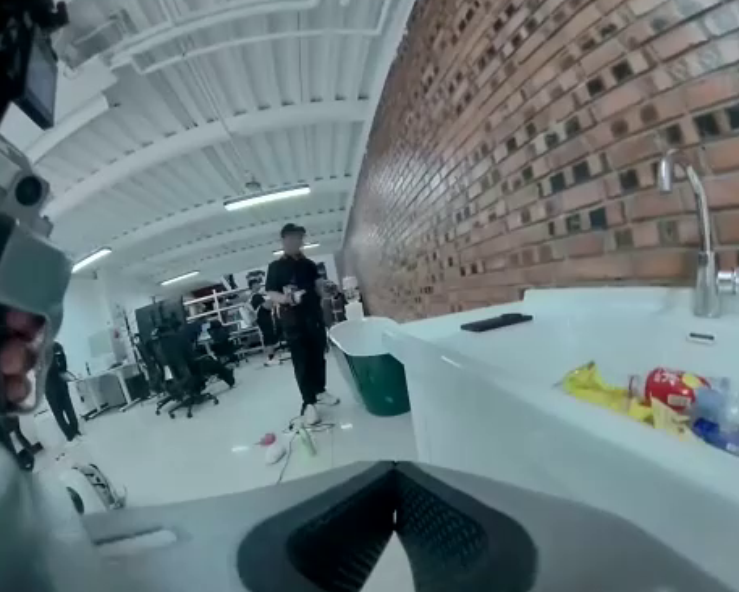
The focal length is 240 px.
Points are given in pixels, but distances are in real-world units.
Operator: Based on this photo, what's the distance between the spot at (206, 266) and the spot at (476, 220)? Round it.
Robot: The segment joining the spot at (206, 266) and the spot at (476, 220) has a length of 617 centimetres.
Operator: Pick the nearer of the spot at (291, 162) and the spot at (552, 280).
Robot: Comparing the spot at (291, 162) and the spot at (552, 280), the smaller distance from the camera belongs to the spot at (552, 280).
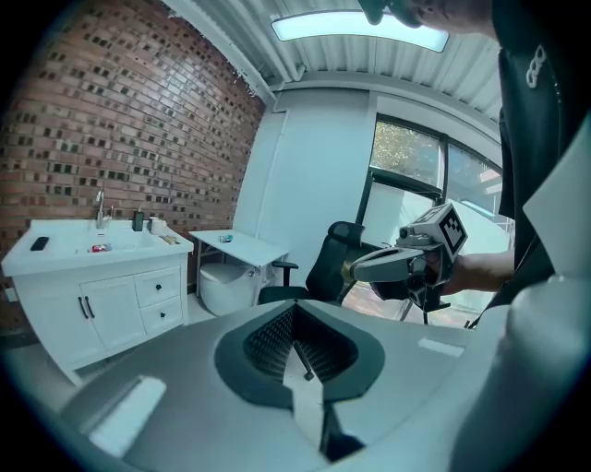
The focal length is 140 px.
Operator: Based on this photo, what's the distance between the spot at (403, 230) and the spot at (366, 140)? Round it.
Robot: The segment joining the spot at (403, 230) and the spot at (366, 140) has a length of 144 centimetres.
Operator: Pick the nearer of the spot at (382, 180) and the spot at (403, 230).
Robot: Comparing the spot at (382, 180) and the spot at (403, 230), the smaller distance from the camera belongs to the spot at (403, 230).
